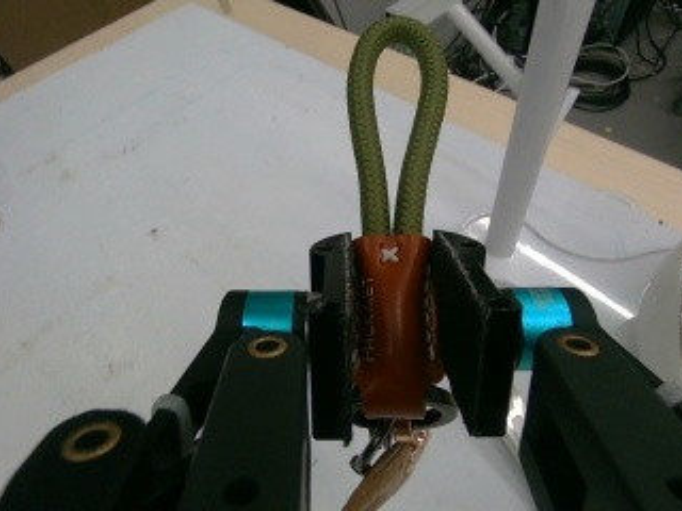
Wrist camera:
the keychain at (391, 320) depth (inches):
3.8
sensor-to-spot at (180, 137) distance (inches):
17.2
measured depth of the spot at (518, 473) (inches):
9.7
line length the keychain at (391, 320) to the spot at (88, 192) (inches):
15.5
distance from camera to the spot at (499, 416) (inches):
3.1
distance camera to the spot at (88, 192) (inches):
16.0
